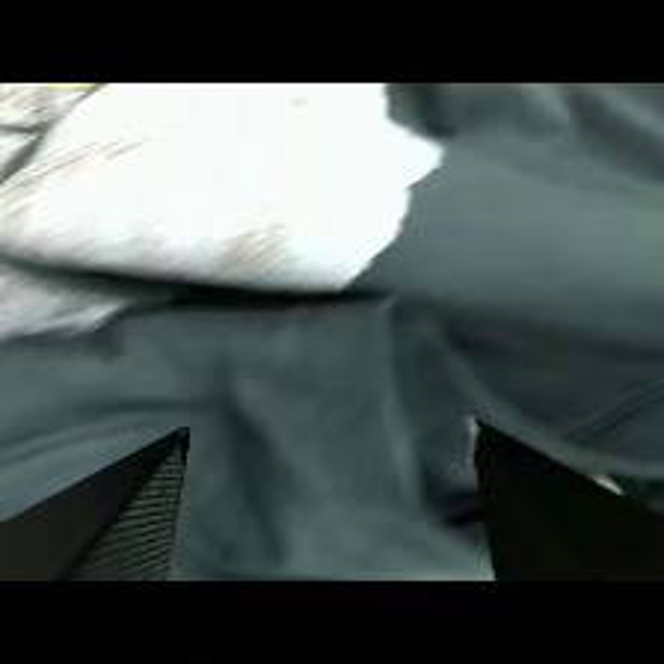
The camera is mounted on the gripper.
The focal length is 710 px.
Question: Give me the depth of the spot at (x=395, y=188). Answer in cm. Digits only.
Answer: 27.5

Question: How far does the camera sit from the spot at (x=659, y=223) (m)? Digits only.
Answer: 0.316

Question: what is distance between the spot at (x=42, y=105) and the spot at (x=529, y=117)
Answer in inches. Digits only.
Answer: 7.3

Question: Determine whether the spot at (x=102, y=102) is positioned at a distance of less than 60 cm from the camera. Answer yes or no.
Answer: yes

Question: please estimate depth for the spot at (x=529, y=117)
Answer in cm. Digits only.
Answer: 28.8

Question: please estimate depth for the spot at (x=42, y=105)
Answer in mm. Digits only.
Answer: 234

